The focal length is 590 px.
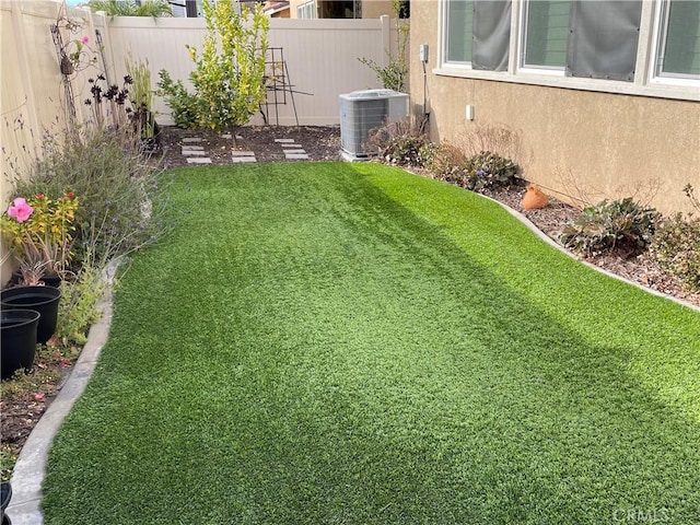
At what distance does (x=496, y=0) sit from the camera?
7.03 metres

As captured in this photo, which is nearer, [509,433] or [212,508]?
[212,508]

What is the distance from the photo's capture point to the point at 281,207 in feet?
21.2

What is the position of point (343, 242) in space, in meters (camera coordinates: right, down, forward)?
(-0.05, -0.18, 5.32)

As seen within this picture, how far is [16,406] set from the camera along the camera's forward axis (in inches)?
117

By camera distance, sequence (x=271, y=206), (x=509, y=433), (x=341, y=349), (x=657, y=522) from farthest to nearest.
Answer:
1. (x=271, y=206)
2. (x=341, y=349)
3. (x=509, y=433)
4. (x=657, y=522)

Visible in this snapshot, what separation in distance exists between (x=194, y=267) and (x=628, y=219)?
11.4 feet

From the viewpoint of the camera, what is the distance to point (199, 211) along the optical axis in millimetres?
6281

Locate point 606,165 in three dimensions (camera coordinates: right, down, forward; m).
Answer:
(2.35, -0.89, 5.41)

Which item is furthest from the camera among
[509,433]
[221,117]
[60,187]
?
[221,117]

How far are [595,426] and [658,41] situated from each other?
3.45 meters

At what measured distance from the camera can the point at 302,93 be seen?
11898 millimetres

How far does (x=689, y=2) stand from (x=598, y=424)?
3.45 m

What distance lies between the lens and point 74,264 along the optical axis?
4773 millimetres

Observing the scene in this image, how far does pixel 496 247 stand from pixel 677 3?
2.29 metres

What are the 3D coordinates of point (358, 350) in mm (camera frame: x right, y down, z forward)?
(48, 510, 3424)

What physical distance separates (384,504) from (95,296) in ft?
8.08

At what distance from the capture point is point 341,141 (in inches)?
386

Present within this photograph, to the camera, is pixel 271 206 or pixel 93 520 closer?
pixel 93 520

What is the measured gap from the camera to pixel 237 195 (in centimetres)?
697

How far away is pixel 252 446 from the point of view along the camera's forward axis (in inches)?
103

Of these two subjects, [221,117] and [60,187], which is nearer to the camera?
[60,187]

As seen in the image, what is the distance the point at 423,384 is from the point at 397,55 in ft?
34.0
